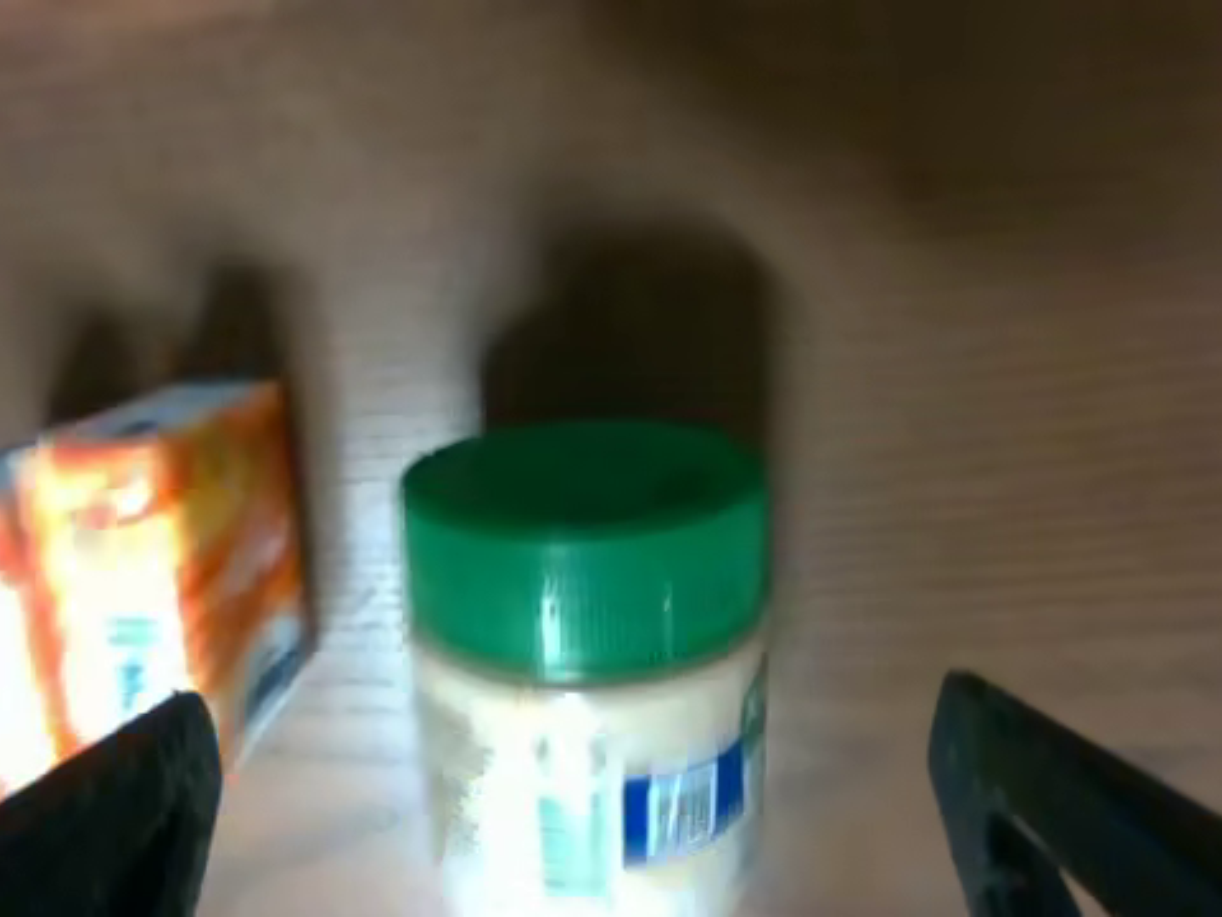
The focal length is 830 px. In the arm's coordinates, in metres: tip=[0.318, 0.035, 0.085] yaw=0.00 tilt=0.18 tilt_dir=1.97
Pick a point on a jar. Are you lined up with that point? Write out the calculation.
Jar: pixel (584, 635)
Spot straight below the gripper: (571, 638)
Gap right in the picture ≈ 0.002 m
Gap up in the picture ≈ 0.001 m
Picture right, in the arm's axes = (cos(yaw), sin(yaw)) = (cos(0.00), sin(0.00)) = (1.000, 0.000)
Picture up, in the arm's axes = (-sin(yaw), cos(yaw)) = (0.000, 1.000)
Move = gap right × picture right + gap up × picture up = 0.002 × (1.000, 0.000) + 0.001 × (0.000, 1.000) = (0.002, 0.001) m
New position = tip + move = (0.318, 0.035) + (0.002, 0.001) = (0.320, 0.036) m
Length of the move = √(0.002² + 0.001²) = 0.002 m
Lined up (within 0.02 m)? 0.002 < 0.02, so yes
